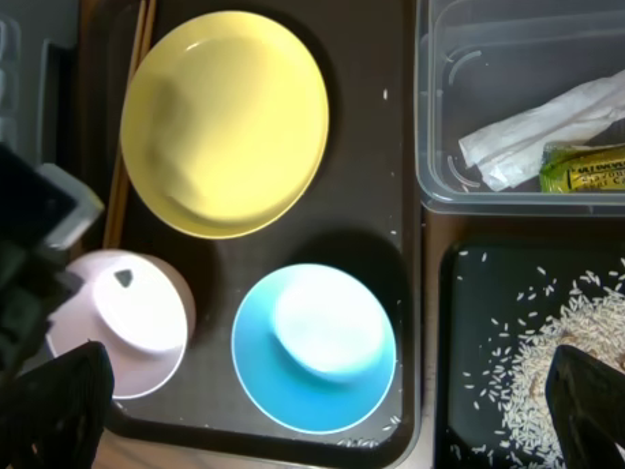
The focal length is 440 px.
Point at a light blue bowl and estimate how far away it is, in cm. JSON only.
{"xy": [317, 406], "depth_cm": 33.3}
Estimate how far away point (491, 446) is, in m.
0.32
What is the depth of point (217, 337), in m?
0.38
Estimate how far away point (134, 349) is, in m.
0.40
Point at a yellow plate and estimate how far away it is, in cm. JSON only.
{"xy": [225, 101], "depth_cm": 37.8}
